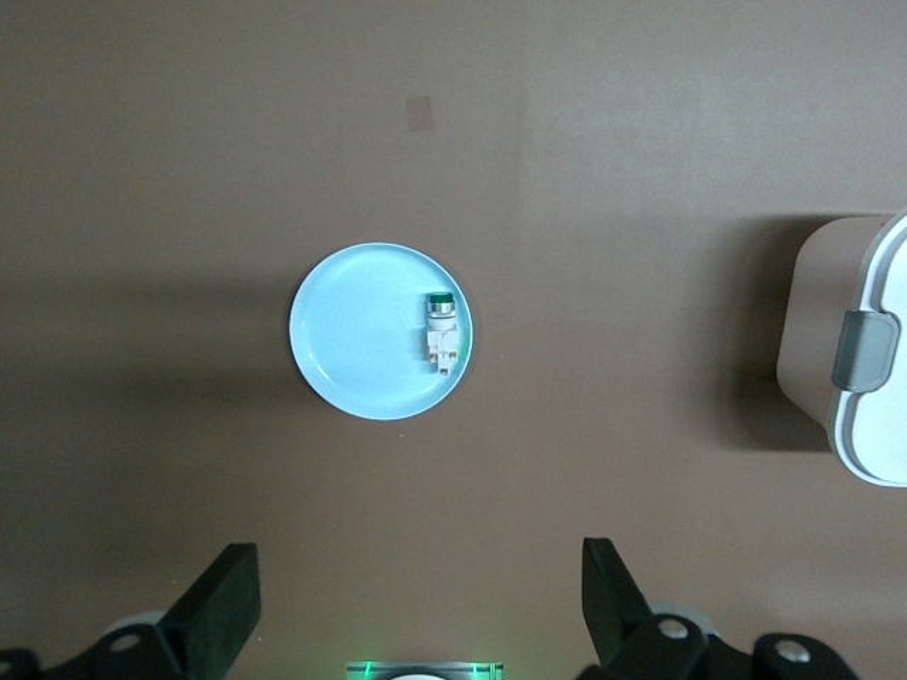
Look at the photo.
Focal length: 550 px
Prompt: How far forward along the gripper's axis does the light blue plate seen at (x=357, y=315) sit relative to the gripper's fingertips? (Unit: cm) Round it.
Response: 41cm

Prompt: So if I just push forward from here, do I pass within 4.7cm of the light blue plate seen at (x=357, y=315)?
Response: no

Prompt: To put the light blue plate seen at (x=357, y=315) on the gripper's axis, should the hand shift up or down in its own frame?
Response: up

